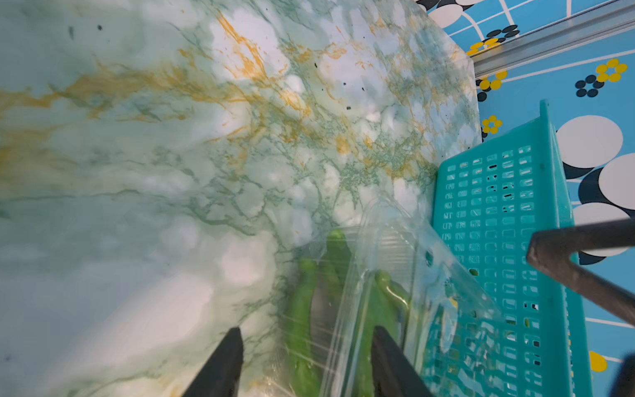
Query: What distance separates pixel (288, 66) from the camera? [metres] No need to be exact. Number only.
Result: 0.17
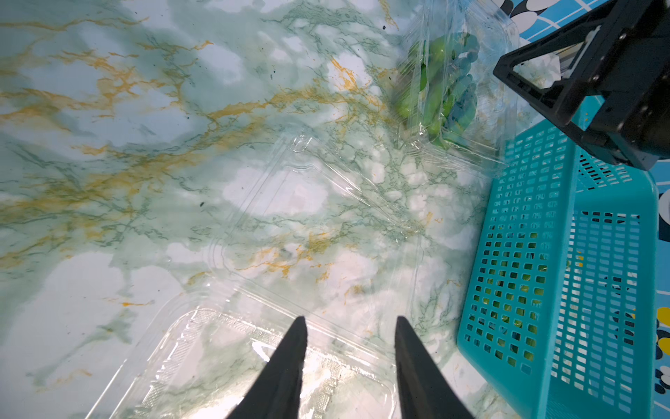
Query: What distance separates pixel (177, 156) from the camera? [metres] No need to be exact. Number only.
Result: 0.17
